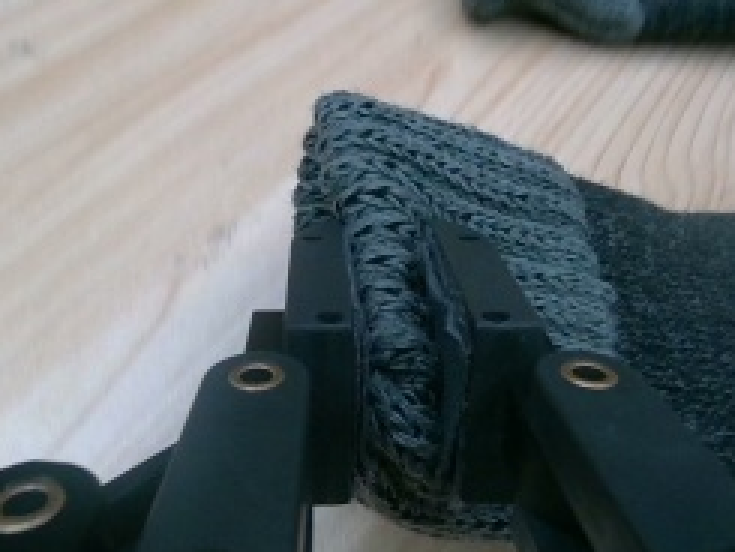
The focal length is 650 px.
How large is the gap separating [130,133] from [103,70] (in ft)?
0.11

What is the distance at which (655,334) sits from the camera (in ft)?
0.47

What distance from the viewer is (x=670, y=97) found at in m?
0.21

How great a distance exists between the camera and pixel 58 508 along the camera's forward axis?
0.193 feet

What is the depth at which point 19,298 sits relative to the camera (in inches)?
6.49

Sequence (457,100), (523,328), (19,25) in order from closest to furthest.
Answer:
(523,328)
(457,100)
(19,25)

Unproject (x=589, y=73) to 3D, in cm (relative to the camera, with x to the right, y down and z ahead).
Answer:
(7.2, -6.6, 21.8)

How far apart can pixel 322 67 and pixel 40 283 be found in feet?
0.37

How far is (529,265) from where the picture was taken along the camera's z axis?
0.14 metres

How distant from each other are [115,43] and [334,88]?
8.1 cm

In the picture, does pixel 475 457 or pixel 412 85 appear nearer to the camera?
pixel 475 457

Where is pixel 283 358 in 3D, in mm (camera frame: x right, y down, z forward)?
(-11, 10, 81)

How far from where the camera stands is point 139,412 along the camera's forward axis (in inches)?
5.81

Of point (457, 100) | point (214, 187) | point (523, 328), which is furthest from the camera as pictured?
point (457, 100)

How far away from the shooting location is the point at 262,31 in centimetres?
23.0

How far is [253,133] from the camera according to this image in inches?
7.89

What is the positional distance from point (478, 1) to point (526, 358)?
0.17 m

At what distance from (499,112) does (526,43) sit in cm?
3.7

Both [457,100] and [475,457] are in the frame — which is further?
[457,100]

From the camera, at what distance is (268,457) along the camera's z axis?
64 millimetres

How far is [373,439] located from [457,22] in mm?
180

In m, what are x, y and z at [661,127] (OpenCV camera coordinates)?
(0.089, -0.045, 0.203)

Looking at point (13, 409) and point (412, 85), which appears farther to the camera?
point (412, 85)
